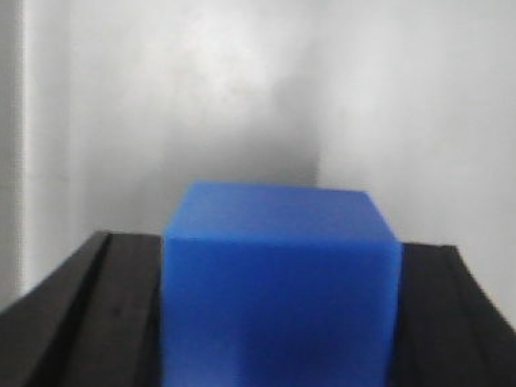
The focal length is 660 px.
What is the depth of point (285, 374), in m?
0.102
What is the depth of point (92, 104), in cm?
18.4
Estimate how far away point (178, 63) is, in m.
0.185
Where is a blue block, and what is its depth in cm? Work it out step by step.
Location: (281, 274)
Edges: (163, 315), (393, 328)
Span in the image = sqrt((393 - 163)^2 + (328 - 315)^2) = 230 px
True span: about 3.4 cm
Depth = focal length * true span / span in the image = 660 * 3.4 / 230 = 9.8 cm
